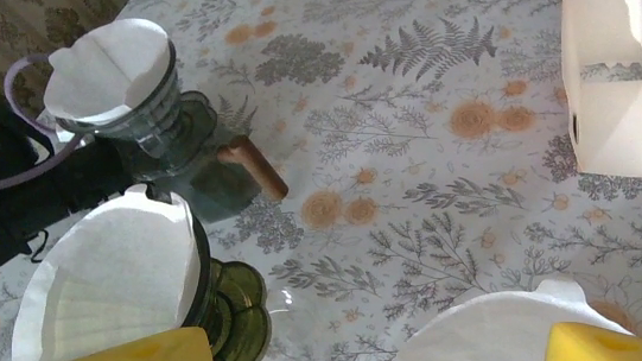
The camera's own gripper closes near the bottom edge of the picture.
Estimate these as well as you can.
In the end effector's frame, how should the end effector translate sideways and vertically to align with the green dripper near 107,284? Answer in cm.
Move the gripper 15.3 centimeters left and 10.0 centimeters down.
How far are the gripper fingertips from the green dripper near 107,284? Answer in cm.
23.2 centimeters from the fingertips.
